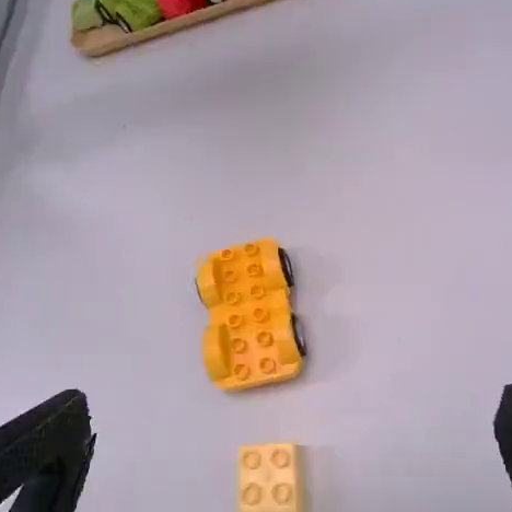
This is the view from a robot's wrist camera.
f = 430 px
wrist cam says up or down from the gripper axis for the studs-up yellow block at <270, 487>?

down

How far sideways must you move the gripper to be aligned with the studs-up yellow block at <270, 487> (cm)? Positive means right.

-1.2

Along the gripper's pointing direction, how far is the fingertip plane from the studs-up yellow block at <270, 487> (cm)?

7.5

